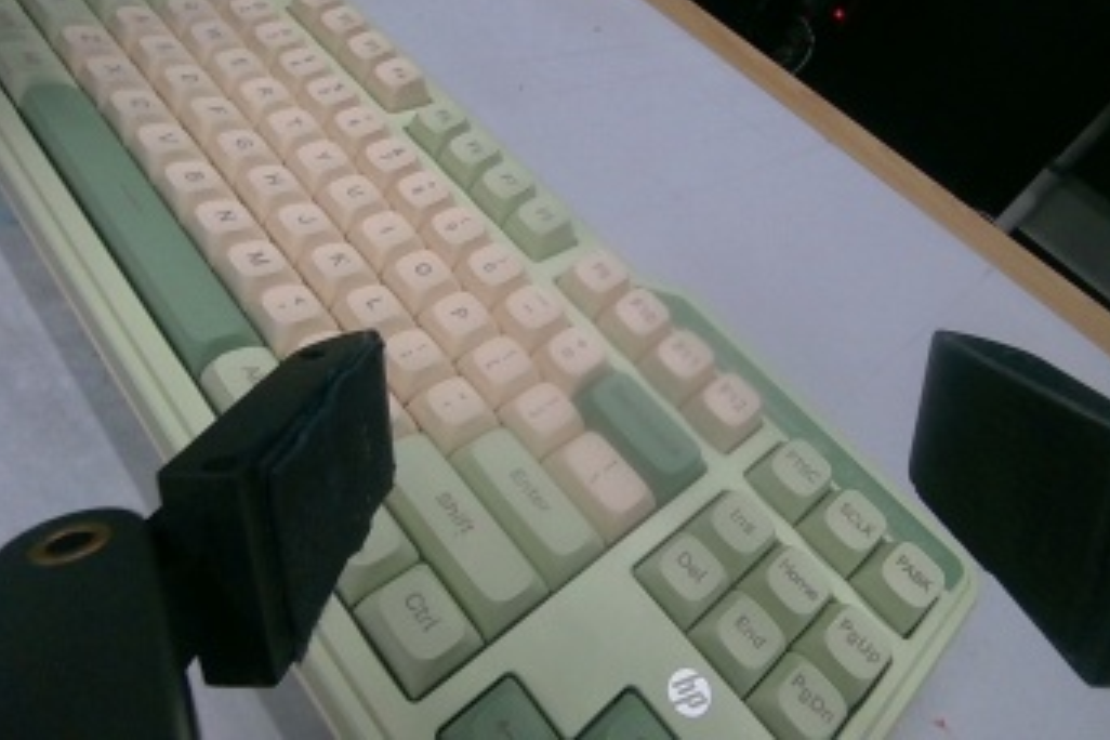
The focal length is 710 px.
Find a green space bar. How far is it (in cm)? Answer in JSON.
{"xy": [193, 309], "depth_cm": 17.7}
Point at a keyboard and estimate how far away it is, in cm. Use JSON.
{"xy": [641, 569], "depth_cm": 17.1}
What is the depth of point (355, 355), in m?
0.090
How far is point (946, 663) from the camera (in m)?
0.214
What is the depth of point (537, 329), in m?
0.202
